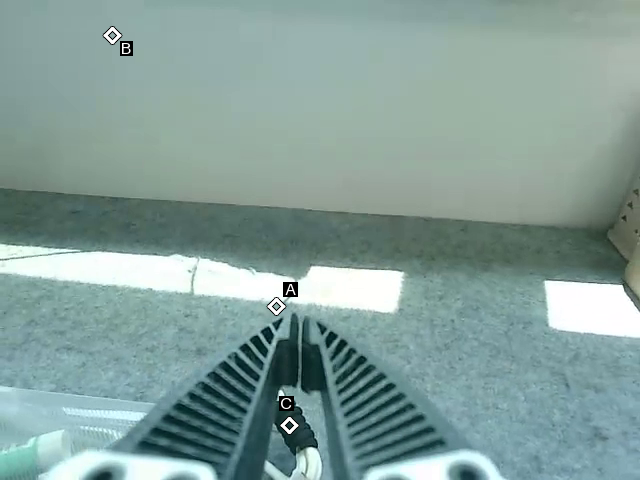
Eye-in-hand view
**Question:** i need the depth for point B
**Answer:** about 43.2 cm

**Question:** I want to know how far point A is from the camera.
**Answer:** about 39.0 cm

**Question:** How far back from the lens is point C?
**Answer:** about 27.0 cm

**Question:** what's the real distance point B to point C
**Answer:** about 39.3 cm

